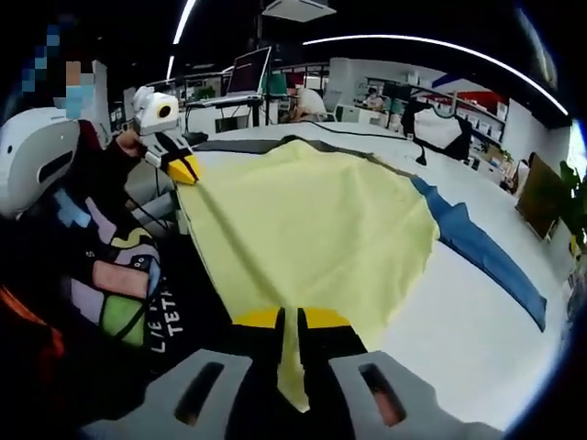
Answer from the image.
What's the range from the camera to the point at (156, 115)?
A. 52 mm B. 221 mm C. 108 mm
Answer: B
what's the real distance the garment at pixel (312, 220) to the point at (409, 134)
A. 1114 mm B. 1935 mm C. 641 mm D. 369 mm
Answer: A
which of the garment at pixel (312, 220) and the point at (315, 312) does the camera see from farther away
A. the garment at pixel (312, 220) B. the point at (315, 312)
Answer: A
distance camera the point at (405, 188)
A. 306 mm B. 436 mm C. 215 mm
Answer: A
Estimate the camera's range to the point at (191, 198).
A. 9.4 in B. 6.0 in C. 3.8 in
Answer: A
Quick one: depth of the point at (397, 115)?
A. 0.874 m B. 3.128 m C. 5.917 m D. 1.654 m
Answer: B
